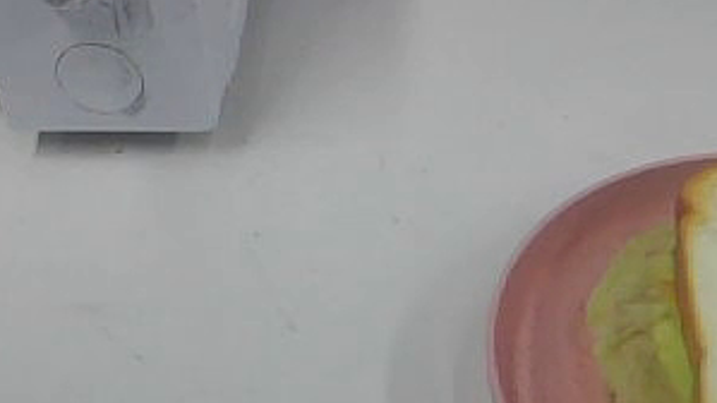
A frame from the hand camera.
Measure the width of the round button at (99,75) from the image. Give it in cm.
3.7 cm

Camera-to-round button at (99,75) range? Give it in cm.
50.5 cm

